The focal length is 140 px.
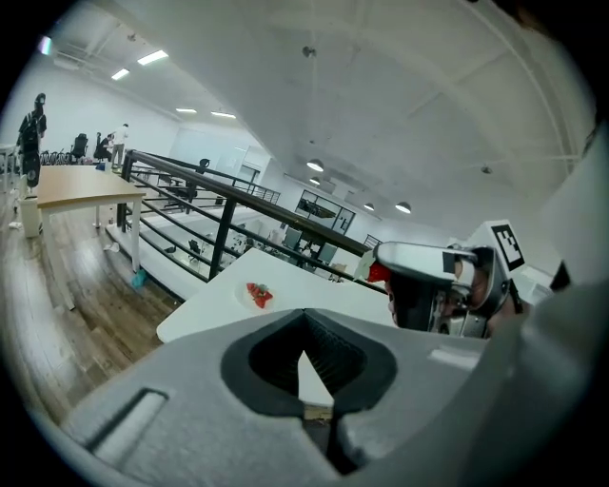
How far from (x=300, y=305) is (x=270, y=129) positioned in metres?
4.338

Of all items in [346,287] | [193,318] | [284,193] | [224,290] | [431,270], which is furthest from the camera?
[284,193]

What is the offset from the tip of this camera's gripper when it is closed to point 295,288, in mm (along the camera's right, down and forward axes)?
(-44, 152, 491)

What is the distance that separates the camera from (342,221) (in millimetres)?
7982

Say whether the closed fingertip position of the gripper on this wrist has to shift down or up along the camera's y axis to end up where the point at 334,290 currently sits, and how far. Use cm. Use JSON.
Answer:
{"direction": "down", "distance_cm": 21.0}

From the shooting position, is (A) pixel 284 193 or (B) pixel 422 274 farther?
(A) pixel 284 193

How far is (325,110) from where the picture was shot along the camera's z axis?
2.935m

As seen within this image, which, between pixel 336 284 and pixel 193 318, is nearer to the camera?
pixel 193 318

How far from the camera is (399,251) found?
0.408ft

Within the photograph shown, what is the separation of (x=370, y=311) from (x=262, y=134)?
165.72 inches

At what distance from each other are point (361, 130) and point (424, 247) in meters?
4.525

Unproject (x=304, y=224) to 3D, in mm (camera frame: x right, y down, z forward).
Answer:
(7, -101, 828)

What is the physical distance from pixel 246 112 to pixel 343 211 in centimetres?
664.6

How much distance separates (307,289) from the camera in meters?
0.639

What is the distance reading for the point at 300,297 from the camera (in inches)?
22.10

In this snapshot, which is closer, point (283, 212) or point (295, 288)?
point (295, 288)

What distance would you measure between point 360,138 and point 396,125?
3.907 ft

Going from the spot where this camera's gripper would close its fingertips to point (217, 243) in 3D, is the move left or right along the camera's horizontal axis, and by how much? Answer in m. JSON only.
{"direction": "left", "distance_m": 0.609}

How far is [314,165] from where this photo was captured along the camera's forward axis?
3.891 m

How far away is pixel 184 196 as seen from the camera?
2138 millimetres

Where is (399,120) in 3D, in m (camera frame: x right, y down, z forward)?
(2.126, -2.706, 2.275)

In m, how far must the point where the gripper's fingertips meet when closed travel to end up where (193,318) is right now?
0.352

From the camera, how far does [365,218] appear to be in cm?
786.0

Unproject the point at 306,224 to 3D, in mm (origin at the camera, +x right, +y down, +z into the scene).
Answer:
(18, -96, 829)

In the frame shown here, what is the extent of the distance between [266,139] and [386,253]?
455.0cm

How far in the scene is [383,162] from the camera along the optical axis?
3940mm

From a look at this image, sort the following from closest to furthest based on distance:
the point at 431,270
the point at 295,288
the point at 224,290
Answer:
the point at 431,270 < the point at 224,290 < the point at 295,288
